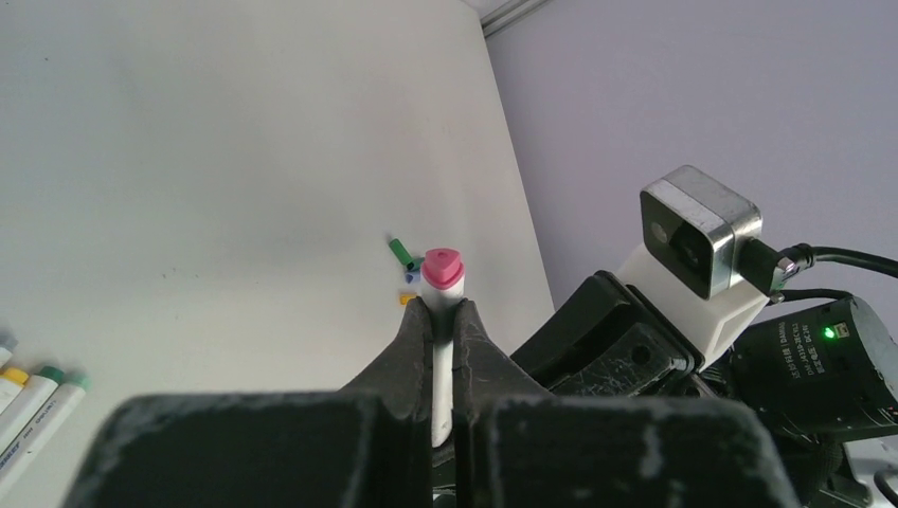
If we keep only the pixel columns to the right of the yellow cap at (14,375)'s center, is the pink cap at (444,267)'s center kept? yes
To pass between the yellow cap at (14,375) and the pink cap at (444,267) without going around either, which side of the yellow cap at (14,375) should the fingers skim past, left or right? right
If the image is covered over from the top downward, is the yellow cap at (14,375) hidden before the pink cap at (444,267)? no
